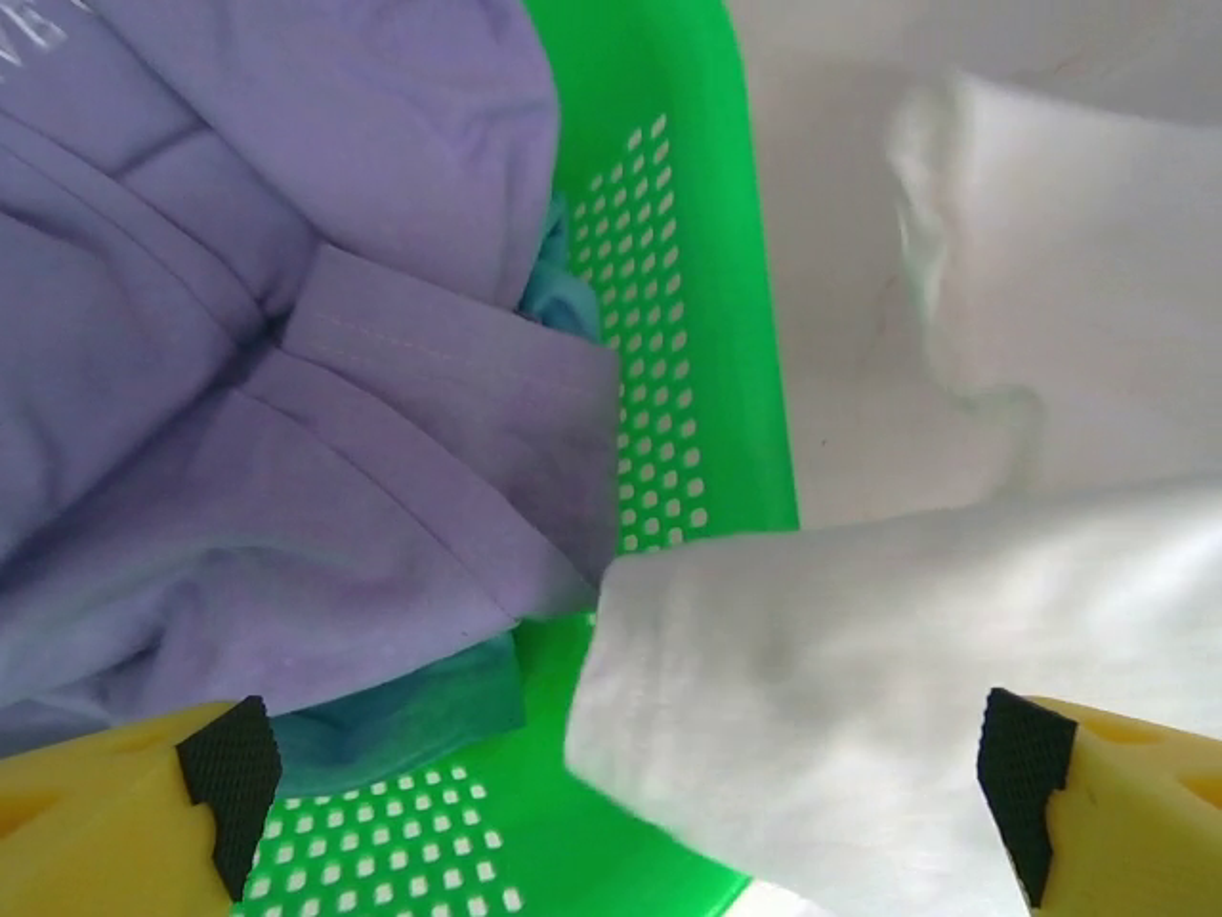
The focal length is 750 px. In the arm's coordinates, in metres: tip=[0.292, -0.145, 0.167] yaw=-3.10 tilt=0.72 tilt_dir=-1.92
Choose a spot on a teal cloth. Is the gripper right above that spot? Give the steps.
Teal cloth: pixel (411, 711)
Going straight down, the gripper lands at: (480, 667)
Error right in the image ~ -0.019 m
Error up in the image ~ -0.011 m
Image right, in the arm's axes = (cos(yaw), sin(yaw)) = (cos(-3.10), sin(-3.10)) = (-0.999, -0.042)
Image up, in the arm's axes = (-sin(yaw), cos(yaw)) = (0.042, -0.999)
Move = error right * image right + error up * image up = -0.019 * (-0.999, -0.042) + (-0.011) * (0.042, -0.999) = (0.019, 0.012) m
New position = tip + move = (0.292, -0.145) + (0.019, 0.012) = (0.311, -0.133) m
Distance to move = sqrt(0.019**2 + 0.012**2) = 0.022 m
Lined up (within 0.02 m)? 0.022 >= 0.02, so no
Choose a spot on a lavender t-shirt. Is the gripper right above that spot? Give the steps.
Lavender t-shirt: pixel (247, 363)
Going straight down, the gripper lands at: (480, 667)
Error right in the image ~ -0.062 m
Error up in the image ~ 0.074 m
Image right, in the arm's axes = (cos(yaw), sin(yaw)) = (cos(-3.10), sin(-3.10)) = (-0.999, -0.042)
Image up, in the arm's axes = (-sin(yaw), cos(yaw)) = (0.042, -0.999)
Move = error right * image right + error up * image up = -0.062 * (-0.999, -0.042) + 0.074 * (0.042, -0.999) = (0.065, -0.071) m
New position = tip + move = (0.292, -0.145) + (0.065, -0.071) = (0.357, -0.216) m
Distance to move = sqrt(0.065**2 + (-0.071)**2) = 0.096 m
Lined up (within 0.02 m)? 0.096 >= 0.02, so no
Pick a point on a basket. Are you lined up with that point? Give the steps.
Basket: pixel (688, 344)
Going straight down, the gripper lands at: (480, 667)
Error right in the image ~ 0.041 m
Error up in the image ~ 0.080 m
Image right, in the arm's axes = (cos(yaw), sin(yaw)) = (cos(-3.10), sin(-3.10)) = (-0.999, -0.042)
Image up, in the arm's axes = (-sin(yaw), cos(yaw)) = (0.042, -0.999)
Move = error right * image right + error up * image up = 0.041 * (-0.999, -0.042) + 0.080 * (0.042, -0.999) = (-0.038, -0.082) m
New position = tip + move = (0.292, -0.145) + (-0.038, -0.082) = (0.254, -0.227) m
Distance to move = sqrt((-0.038)**2 + (-0.082)**2) = 0.090 m
Lined up (within 0.02 m)? 0.090 >= 0.02, so no
